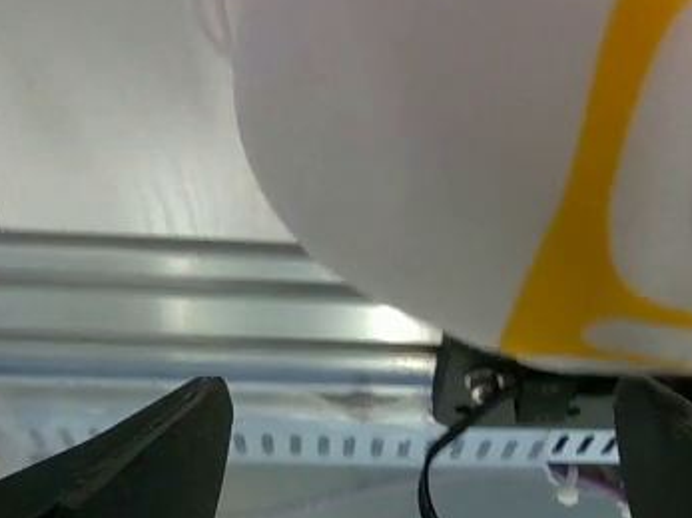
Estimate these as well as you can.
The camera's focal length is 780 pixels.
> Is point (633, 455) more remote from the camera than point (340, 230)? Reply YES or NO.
YES
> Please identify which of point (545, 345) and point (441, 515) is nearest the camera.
point (545, 345)
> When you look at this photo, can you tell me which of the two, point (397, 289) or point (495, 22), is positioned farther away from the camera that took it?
point (397, 289)
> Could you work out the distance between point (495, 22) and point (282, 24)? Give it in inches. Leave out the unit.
1
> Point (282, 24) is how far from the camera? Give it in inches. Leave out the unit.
4
